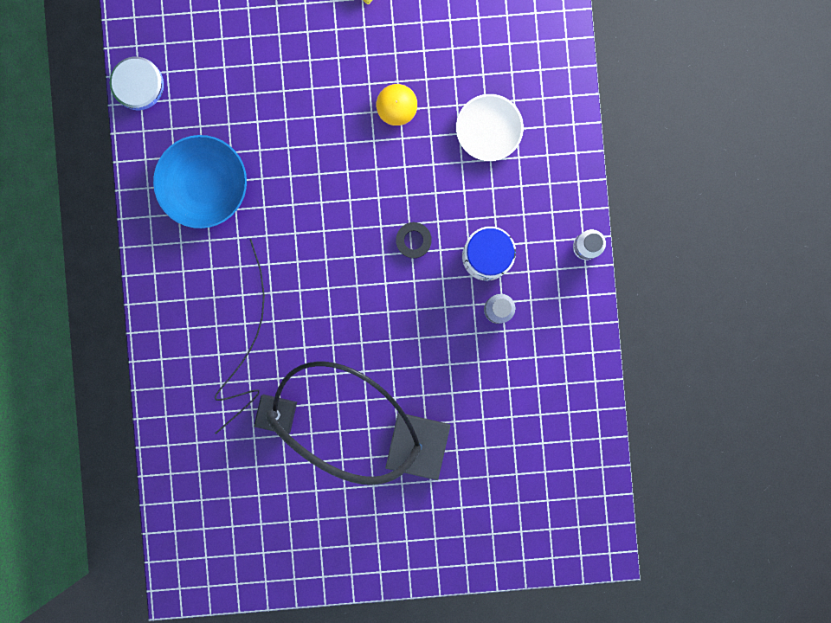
Prompt: From the camera, how far is the bottle seen at column 589, row 245? Use meters.
Response: 2.51 meters

Prompt: Determine whether the bowl seen at column 489, row 127 is located at a distance greater than 2 meters from the camera.
Response: yep

Prompt: What's the camera's distance to the spot at pixel column 9, row 572? Use meters.
Response: 2.73 meters

Prompt: In terms of distance from the camera, does the spot at pixel column 747, row 436 exceed the spot at pixel column 232, row 195?
Response: yep

Prompt: How far apart, point to point, are the bottle seen at column 589, row 245 and the bowl seen at column 489, row 127? Use meters.
Response: 0.28 meters

